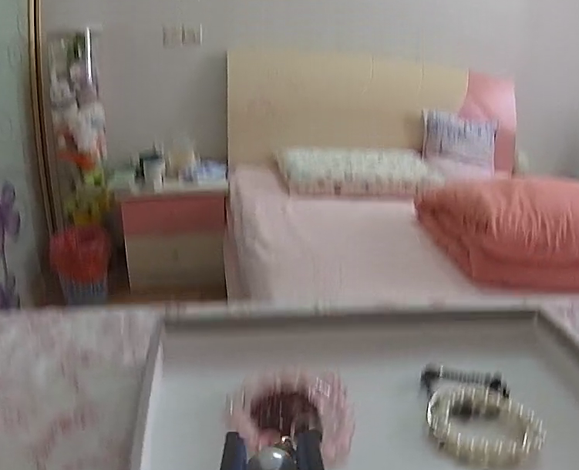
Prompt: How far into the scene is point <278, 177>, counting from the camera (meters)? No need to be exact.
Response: approx. 2.07 meters

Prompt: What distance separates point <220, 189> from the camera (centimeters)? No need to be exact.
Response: approx. 193 centimeters

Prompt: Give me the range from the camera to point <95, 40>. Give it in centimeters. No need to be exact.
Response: approx. 187 centimeters

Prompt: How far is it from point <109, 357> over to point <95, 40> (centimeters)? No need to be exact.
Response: approx. 195 centimeters

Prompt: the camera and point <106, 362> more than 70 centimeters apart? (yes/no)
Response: no

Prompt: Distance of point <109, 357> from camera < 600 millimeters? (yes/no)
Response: yes

